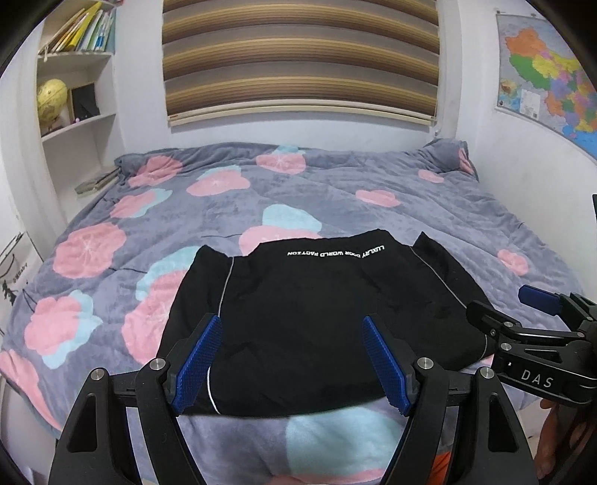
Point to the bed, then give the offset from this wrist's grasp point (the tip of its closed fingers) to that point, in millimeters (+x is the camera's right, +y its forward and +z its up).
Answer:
(373, 179), offset (324, 731, 335)

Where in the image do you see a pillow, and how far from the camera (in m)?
(448, 153), 0.874 m

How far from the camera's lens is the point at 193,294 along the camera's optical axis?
341 mm

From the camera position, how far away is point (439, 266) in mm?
396

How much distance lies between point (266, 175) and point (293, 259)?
594mm

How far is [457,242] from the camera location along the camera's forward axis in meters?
0.56

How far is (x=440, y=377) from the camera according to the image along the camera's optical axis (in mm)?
62

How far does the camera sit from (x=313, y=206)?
708mm

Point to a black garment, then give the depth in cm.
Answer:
(317,317), 28.7 cm

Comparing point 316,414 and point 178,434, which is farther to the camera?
point 316,414

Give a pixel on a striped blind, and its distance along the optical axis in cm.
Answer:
(299,60), 77.1 cm

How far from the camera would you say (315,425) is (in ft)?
0.77

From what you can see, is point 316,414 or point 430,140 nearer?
point 316,414

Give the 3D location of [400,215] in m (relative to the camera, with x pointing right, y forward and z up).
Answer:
(0.338, 0.671, 0.123)

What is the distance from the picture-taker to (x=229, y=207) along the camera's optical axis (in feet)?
2.25

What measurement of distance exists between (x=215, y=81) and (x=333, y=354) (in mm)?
1138

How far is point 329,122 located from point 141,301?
1.08 meters

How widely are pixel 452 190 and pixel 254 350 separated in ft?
3.28

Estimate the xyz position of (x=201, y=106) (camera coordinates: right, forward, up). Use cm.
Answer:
(-43.2, 87.0, 69.7)

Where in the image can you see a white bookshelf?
(78, 59)

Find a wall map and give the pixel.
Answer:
(549, 75)

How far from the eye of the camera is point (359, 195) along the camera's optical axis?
0.77 metres

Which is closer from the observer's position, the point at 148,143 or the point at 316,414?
the point at 316,414
